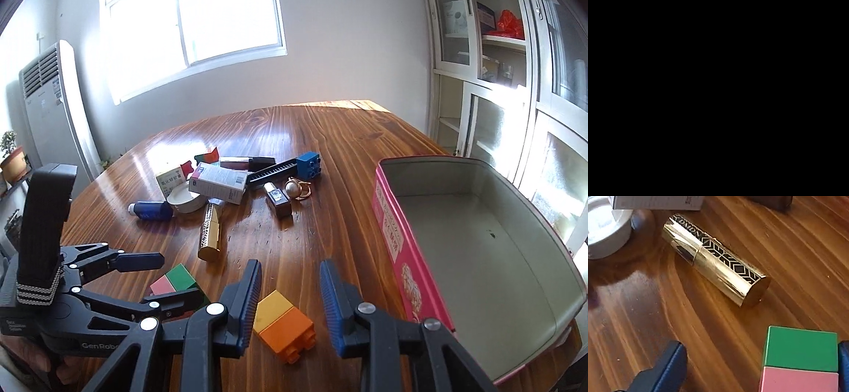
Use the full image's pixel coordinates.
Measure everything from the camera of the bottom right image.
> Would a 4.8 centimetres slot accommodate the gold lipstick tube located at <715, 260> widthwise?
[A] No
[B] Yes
B
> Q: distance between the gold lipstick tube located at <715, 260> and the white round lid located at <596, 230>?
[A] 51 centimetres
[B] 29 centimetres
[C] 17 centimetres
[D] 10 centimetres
D
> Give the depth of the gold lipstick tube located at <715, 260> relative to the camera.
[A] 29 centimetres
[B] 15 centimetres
B
